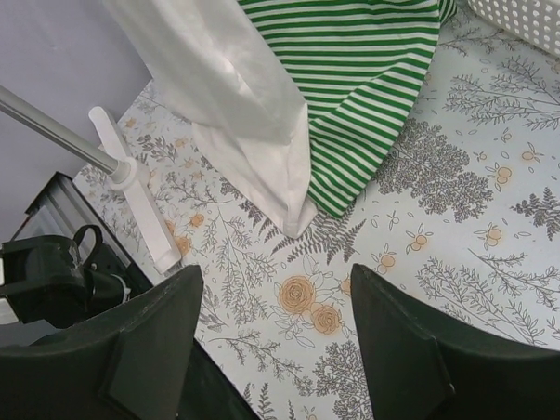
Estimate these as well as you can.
The cloth at pixel column 215, row 70: still ahead of the fingertips after they advance 97 millimetres in the direction they face?
A) No
B) Yes
B
Find the left/right offset of the cloth at pixel column 215, row 70 relative to the tips of the gripper.
A) right: 57 millimetres
B) left: 57 millimetres
B
